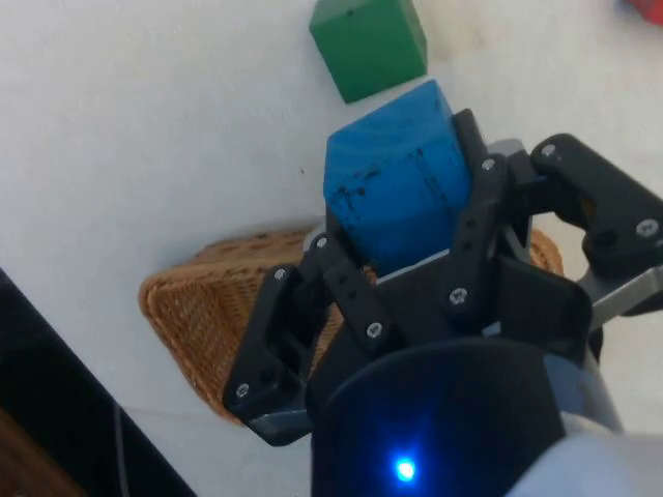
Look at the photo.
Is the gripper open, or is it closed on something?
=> The gripper is closed on an object held between its fingers.
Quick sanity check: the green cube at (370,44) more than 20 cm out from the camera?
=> Yes.
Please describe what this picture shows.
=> A black robotic gripper holds a blue block above a woven basket on a white surface, with a green block nearby and part of a red object at the upper right edge.
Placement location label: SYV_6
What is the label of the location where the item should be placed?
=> The label is SYV_6.
